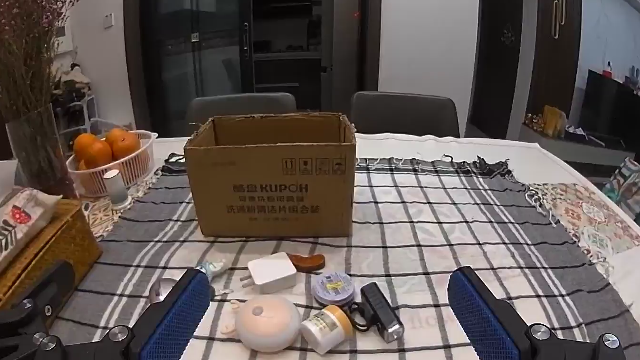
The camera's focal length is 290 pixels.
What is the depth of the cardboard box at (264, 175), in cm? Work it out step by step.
True size ≈ 22.4 cm
Endpoints: (187, 175), (354, 175)
Apparent size = 354 - 187 = 167 px
Distance from the camera = focal length · true size / apparent size = 290 · 22.4 / 167 = 38.9 cm
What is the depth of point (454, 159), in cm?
70.2
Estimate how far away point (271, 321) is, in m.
0.27
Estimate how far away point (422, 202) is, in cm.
52.0
